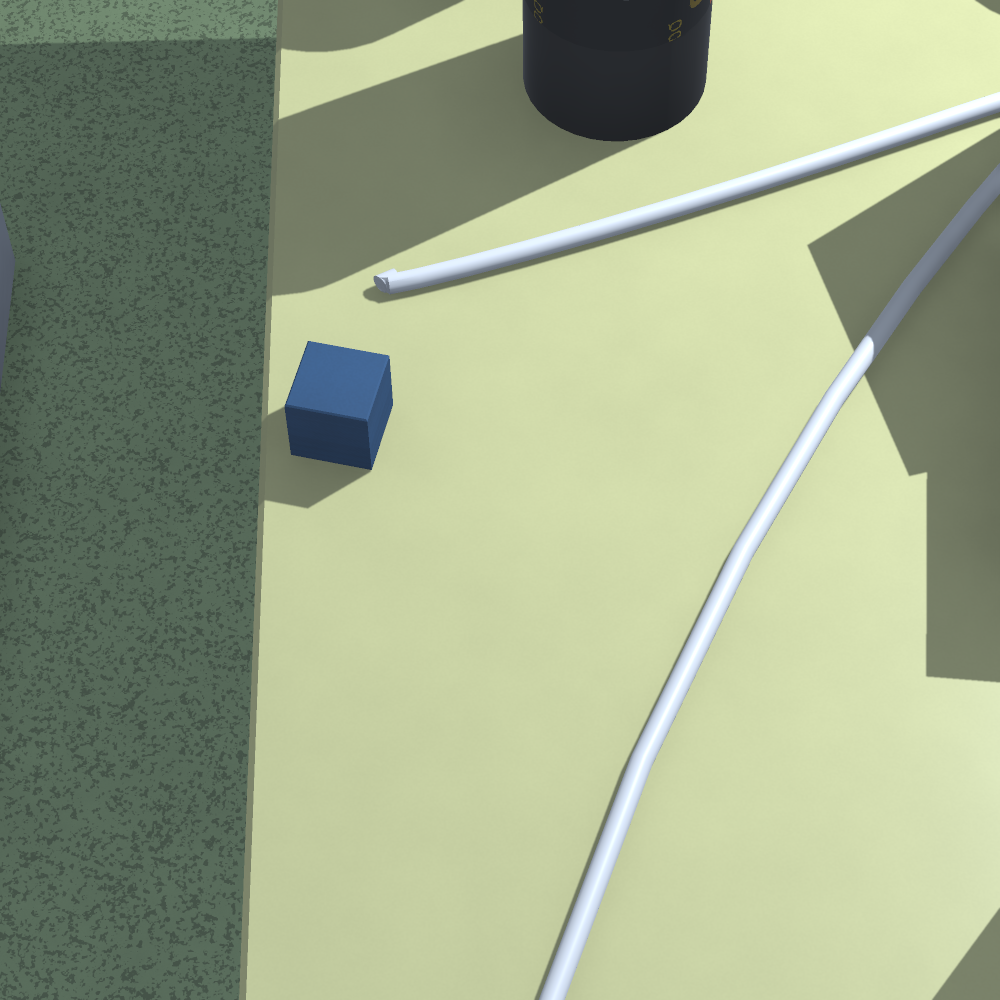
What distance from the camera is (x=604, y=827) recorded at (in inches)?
25.65

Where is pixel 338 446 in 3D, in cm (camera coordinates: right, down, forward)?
(-4.7, -1.5, 71.7)

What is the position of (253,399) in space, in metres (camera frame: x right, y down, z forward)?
(-0.166, -0.068, 1.677)

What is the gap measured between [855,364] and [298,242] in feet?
0.580

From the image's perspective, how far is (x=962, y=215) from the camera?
76.9cm

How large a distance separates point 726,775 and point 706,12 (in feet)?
0.823

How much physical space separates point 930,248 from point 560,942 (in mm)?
258

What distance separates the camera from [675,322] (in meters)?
0.754

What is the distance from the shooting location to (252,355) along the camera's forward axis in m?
1.699

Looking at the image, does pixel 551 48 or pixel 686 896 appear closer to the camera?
pixel 686 896

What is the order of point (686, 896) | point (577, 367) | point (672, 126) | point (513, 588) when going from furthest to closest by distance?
point (672, 126)
point (577, 367)
point (513, 588)
point (686, 896)

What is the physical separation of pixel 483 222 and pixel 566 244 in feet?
0.095

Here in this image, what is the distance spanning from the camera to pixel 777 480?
0.713m

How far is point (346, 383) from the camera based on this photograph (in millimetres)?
711

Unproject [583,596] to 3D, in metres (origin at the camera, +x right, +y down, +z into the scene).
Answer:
(0.023, 0.027, 0.698)

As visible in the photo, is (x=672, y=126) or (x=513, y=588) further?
(x=672, y=126)

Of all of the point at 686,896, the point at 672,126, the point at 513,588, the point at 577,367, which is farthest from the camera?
the point at 672,126

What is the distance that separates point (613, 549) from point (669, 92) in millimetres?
164

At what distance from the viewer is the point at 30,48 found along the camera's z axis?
187.0 centimetres

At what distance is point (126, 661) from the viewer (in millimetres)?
1560

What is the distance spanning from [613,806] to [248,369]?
1.071 meters

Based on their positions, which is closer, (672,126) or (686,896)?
(686,896)

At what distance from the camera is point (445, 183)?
78.7cm
